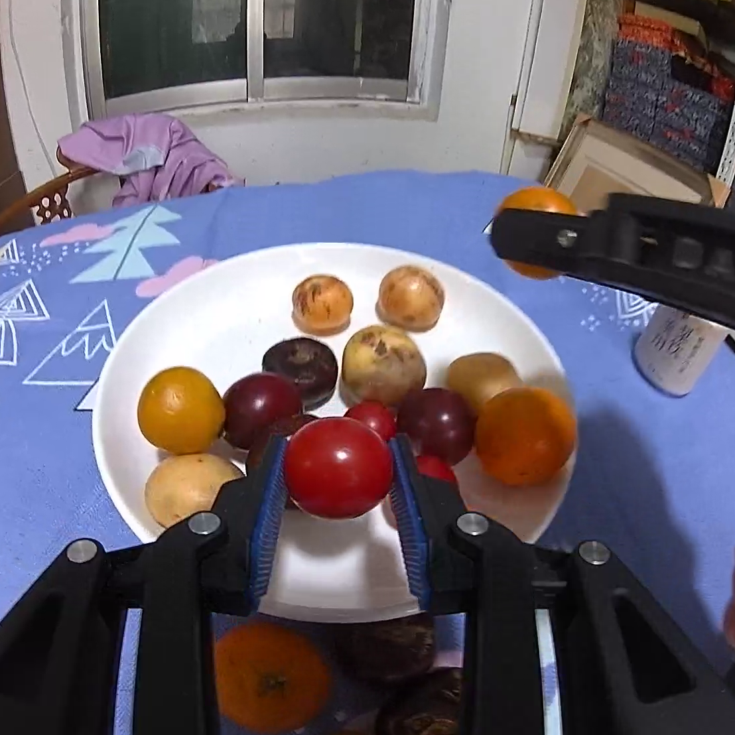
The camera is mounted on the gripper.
- Relative position in the image: is the red tomato seen at (337, 467) right or left of the white plate seen at (224, 314)?
A. right B. left
- A
- Measured from the camera, is the purple garment seen at (150, 158) closer or farther than the red tomato seen at (337, 467)?
A. closer B. farther
- B
- To drag the red tomato seen at (337, 467) across to the white plate seen at (224, 314), does it go up or down in the image?
A. up B. down
- A
- To reach the red tomato seen at (337, 467), does the purple garment seen at (150, 158) need to go left or right, judging by the image?
A. right B. left
- A
- Is the red tomato seen at (337, 467) closer to the camera or farther from it than the white plate seen at (224, 314)?
A. closer B. farther
- A
- Moving the red tomato seen at (337, 467) toward the purple garment seen at (150, 158): up or down, as seen in the picture?
A. up B. down
- A
- Is the red tomato seen at (337, 467) more than 10 mm in width?
A. Yes B. No
- A
